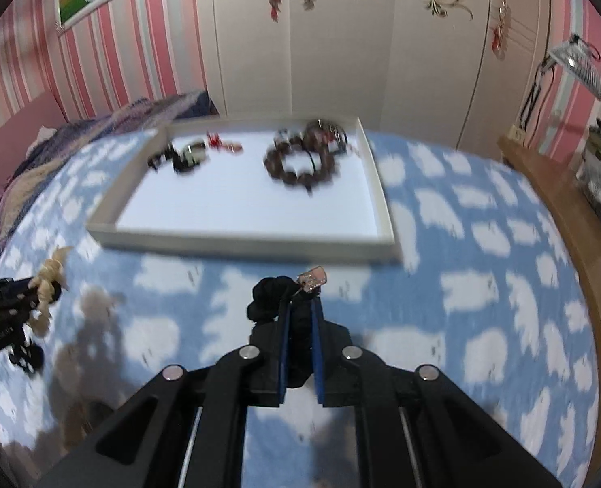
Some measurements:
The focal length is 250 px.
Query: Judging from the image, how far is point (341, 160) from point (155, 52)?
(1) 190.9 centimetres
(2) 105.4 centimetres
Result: 1
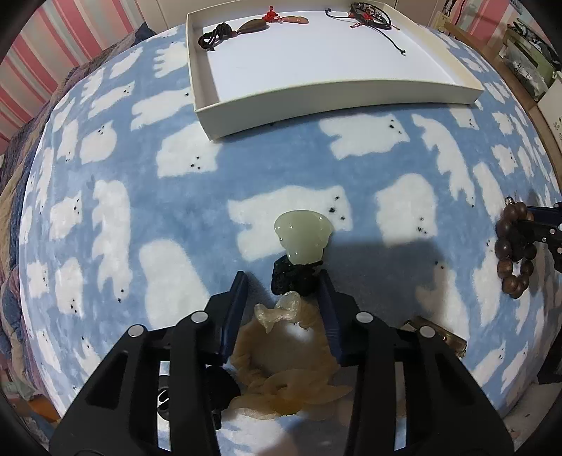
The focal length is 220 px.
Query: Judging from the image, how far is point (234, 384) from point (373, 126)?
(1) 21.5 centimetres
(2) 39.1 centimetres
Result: 1
